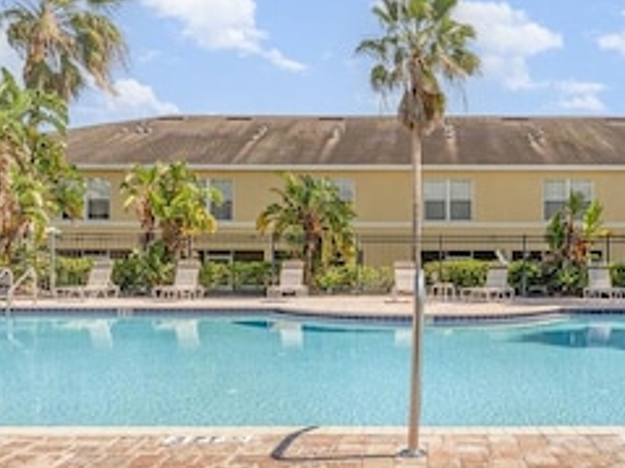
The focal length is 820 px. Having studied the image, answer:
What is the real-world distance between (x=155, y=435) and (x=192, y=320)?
1358 centimetres

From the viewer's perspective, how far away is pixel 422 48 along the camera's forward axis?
76.8 feet

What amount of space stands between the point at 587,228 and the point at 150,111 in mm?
20944

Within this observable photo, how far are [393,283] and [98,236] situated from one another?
38.4 feet

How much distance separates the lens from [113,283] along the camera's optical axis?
24.7 metres

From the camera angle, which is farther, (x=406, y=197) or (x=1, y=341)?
(x=406, y=197)

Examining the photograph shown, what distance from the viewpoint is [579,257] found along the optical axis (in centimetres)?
2298

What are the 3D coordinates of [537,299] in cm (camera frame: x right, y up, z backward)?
(625, -181, -2200)

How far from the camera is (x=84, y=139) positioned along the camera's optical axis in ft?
110

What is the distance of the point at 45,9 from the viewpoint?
1084 inches

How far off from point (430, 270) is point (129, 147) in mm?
12995

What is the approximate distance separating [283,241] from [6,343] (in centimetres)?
1154

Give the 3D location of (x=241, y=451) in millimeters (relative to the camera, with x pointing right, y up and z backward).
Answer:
(-407, -1335, -5106)

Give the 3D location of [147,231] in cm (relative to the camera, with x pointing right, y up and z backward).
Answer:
(-470, 5, -2521)

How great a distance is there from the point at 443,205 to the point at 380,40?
23.7ft

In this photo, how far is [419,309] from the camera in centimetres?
505

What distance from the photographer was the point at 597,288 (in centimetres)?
2193

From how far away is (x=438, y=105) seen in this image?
23788 mm

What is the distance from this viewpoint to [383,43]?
23.8 metres
